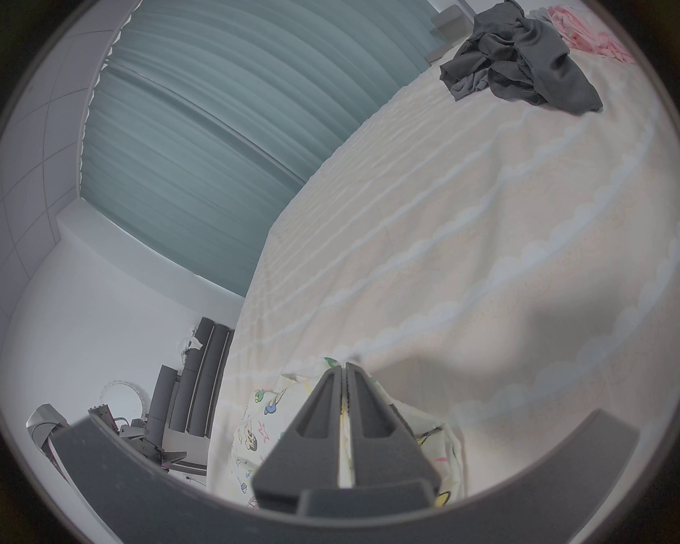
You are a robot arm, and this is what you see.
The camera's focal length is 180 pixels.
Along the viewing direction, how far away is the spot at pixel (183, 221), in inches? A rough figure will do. 56 inches.
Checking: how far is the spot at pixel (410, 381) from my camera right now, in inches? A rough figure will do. 5 inches.
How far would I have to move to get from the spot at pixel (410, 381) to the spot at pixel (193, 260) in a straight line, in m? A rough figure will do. 2.35 metres.
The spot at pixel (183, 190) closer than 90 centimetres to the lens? No.
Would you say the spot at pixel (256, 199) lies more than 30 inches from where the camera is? Yes.
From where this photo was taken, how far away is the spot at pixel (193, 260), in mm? 1732 millimetres.
